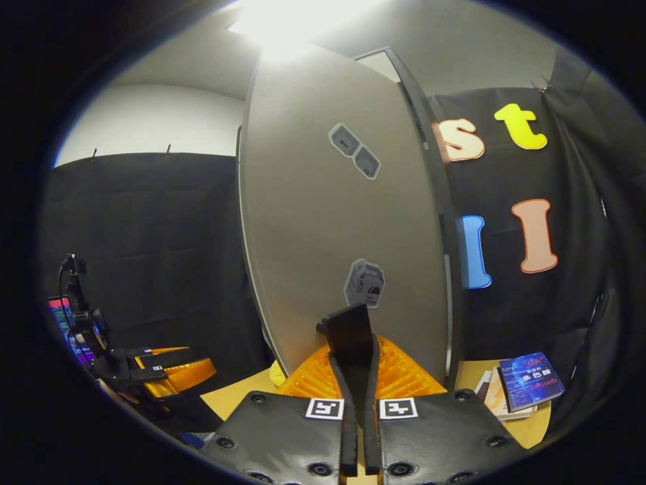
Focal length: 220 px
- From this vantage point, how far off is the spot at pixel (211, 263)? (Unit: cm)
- 118.7 centimetres
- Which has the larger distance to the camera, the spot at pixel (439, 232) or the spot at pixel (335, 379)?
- the spot at pixel (439, 232)
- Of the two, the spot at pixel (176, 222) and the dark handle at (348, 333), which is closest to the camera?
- the dark handle at (348, 333)
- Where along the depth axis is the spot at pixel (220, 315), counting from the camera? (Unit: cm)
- 115.3 centimetres
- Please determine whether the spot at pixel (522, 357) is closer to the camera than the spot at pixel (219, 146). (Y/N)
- Y
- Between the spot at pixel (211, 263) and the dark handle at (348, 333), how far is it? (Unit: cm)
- 127.9 centimetres
